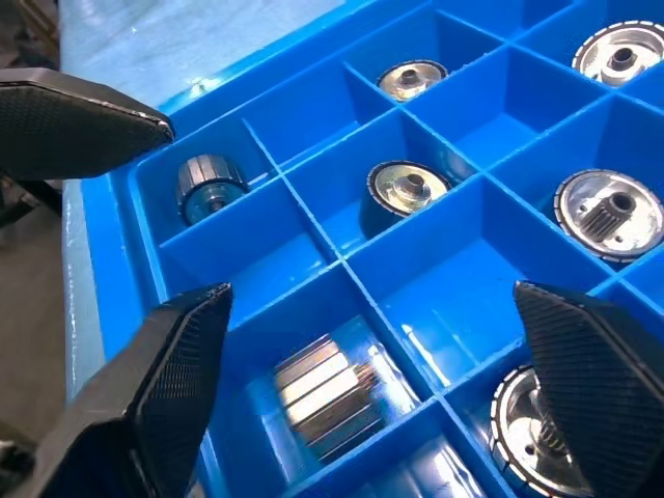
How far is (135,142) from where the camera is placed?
10.2 cm

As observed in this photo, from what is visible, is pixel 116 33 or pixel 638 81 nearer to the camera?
pixel 638 81

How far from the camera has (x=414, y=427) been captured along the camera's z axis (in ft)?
0.371

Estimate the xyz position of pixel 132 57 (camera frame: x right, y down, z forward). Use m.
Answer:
(-0.194, -0.190, 0.403)

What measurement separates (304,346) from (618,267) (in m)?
0.110

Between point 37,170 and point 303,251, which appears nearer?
point 37,170

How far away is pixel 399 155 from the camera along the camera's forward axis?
0.598 ft

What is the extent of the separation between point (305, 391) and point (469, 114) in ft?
0.469

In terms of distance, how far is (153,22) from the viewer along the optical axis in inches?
17.31

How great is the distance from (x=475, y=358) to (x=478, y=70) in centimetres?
12.0

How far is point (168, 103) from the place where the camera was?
18.9 cm

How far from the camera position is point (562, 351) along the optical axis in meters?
0.081

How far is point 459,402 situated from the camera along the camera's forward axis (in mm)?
116

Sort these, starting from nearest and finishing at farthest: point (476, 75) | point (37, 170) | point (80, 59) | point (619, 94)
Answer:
point (37, 170)
point (619, 94)
point (476, 75)
point (80, 59)

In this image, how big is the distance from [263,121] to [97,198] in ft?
0.274

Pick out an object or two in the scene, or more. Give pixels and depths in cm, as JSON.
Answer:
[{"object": "metal rollers", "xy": [320, 397], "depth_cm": 12.2}]

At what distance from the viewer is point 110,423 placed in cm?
5.7

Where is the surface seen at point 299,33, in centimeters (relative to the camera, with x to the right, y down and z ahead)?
(-1.3, -10.1, 19.1)
